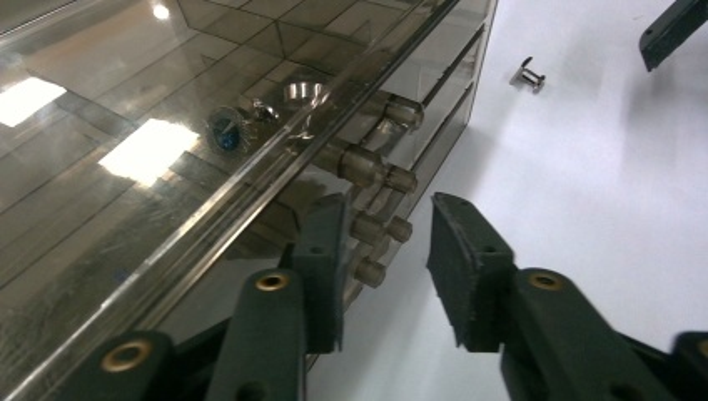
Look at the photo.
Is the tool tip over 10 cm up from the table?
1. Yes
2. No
2
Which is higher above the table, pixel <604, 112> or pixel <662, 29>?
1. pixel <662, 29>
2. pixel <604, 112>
1
